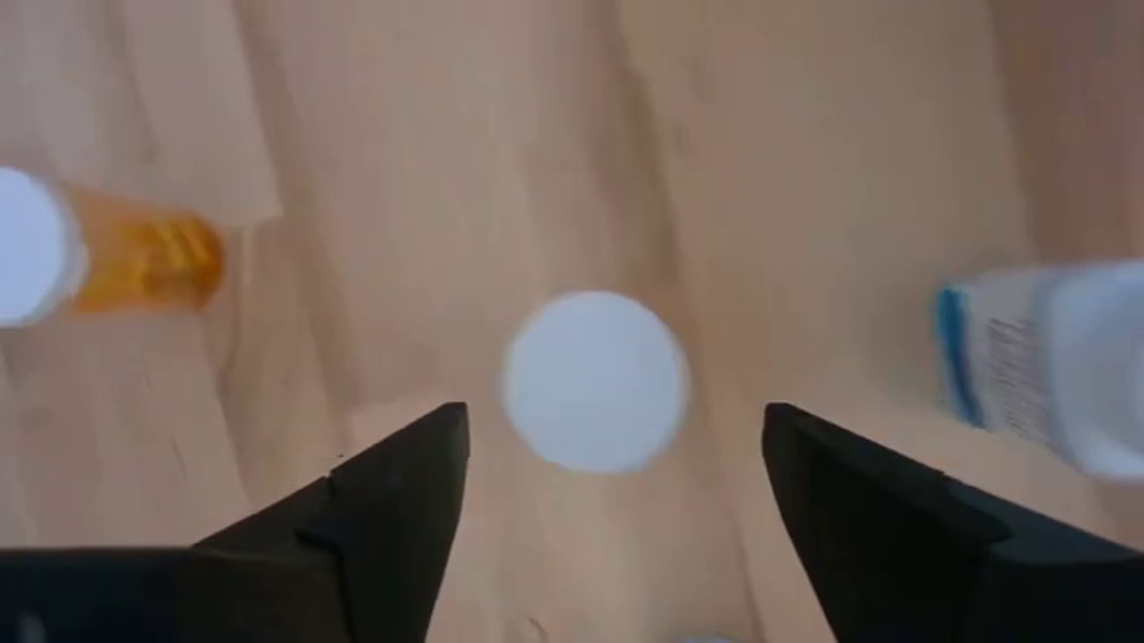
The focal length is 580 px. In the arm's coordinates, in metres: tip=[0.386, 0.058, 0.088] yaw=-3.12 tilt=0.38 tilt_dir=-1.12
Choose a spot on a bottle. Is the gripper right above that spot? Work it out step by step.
Bottle: at (594, 383)
Going straight down, the gripper lands at: (632, 400)
Gap right in the picture: about -0.009 m
Gap up in the picture: about 0.003 m
Picture right, in the arm's axes = (cos(yaw), sin(yaw)) = (cos(-3.12), sin(-3.12)) = (-1.000, -0.022)
Picture up, in the arm's axes = (-sin(yaw), cos(yaw)) = (0.022, -1.000)
Move = gap right * picture right + gap up * picture up = -0.009 * (-1.000, -0.022) + 0.003 * (0.022, -1.000) = (0.009, -0.003) m
New position = tip + move = (0.386, 0.058) + (0.009, -0.003) = (0.395, 0.055) m
Length of the move = sqrt(0.009^2 + (-0.003)^2) = 0.009 m
Lined up (within 0.02 m)? 0.009 < 0.02, so yes
